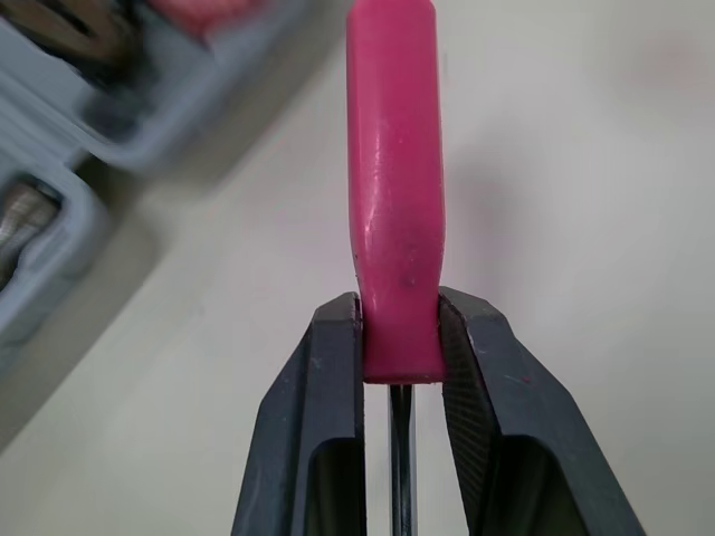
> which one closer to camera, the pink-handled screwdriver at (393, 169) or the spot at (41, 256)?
The pink-handled screwdriver at (393, 169) is the nearer one.
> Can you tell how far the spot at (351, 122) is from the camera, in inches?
The depth is 3.7 inches.
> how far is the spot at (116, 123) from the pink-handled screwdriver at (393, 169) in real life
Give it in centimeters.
Approximately 11.2 centimeters.
